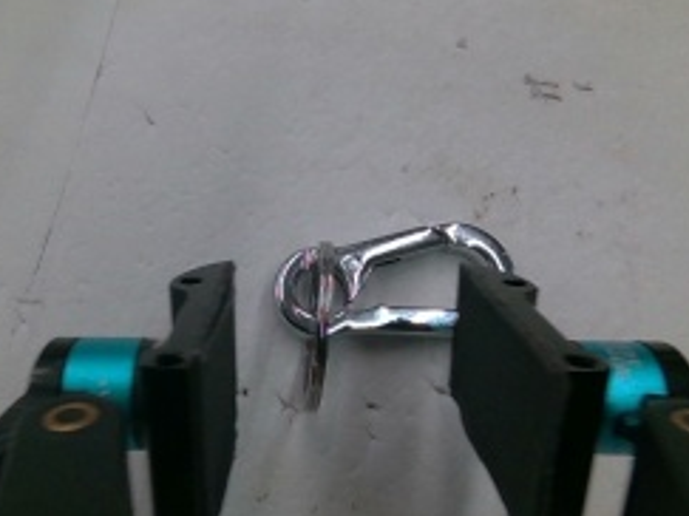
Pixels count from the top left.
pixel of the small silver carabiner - column 395, row 284
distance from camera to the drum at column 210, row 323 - not in view
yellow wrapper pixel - no yellow wrapper in this image
